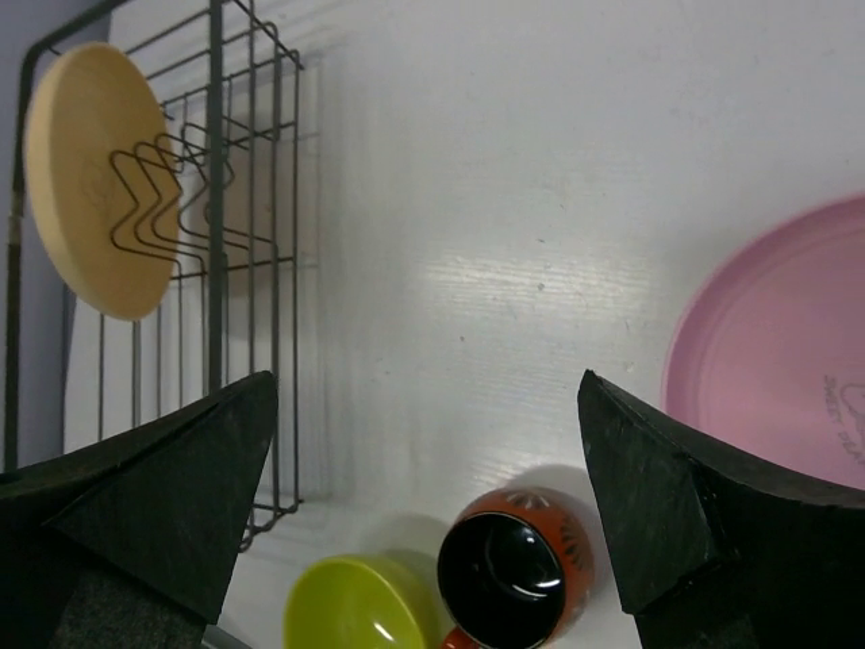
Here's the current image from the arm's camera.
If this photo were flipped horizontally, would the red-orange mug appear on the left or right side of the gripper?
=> Left
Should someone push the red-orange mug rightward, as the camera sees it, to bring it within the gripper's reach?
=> No
